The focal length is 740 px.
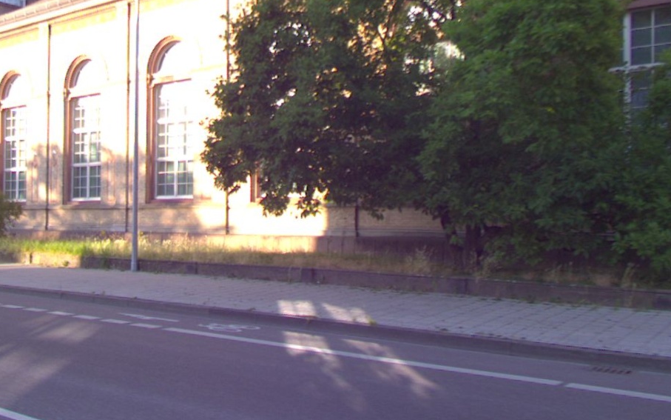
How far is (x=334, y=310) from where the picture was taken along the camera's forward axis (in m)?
11.9

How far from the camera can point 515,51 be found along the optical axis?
11476 millimetres

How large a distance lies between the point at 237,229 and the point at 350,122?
10.1 meters

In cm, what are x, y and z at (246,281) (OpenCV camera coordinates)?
(-199, 154, 1629)

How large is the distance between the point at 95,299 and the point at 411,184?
6.61 metres

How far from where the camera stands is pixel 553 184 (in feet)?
43.3

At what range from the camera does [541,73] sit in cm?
1142

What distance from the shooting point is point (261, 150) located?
1410cm

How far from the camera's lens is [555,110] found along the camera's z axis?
14.2 meters

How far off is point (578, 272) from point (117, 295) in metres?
8.85

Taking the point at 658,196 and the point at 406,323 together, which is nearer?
the point at 406,323

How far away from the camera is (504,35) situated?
1153 centimetres

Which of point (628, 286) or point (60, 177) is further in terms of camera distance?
point (60, 177)

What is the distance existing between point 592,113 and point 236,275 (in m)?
8.40

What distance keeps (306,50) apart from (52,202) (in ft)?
63.9

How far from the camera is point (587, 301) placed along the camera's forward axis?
13009mm

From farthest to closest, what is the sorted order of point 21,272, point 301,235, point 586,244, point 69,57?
point 69,57, point 301,235, point 21,272, point 586,244

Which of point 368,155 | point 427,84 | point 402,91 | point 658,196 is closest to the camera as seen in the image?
point 658,196

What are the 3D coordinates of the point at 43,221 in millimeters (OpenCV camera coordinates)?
(-12206, 466, 29502)

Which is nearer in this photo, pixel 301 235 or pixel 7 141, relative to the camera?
pixel 301 235

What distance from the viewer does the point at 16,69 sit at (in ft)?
101

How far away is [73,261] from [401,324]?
12.3 m

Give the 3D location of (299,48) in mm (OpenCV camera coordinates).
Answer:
(-707, -2990, 14098)
